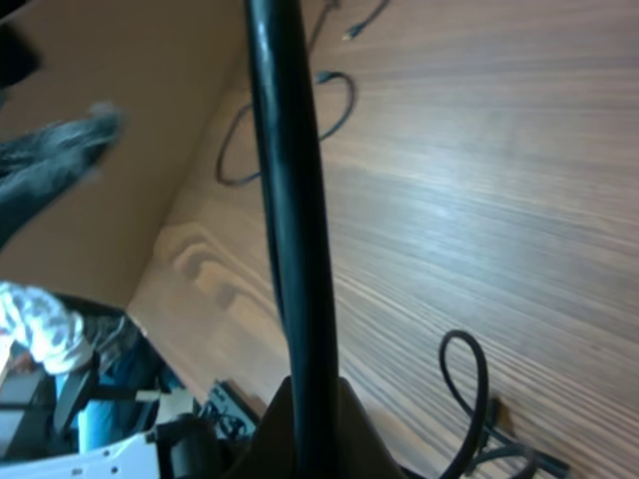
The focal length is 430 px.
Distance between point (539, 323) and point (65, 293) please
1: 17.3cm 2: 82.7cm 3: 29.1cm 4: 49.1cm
2

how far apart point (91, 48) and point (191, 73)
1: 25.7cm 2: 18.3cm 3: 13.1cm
2

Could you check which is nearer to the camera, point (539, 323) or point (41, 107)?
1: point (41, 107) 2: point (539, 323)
2

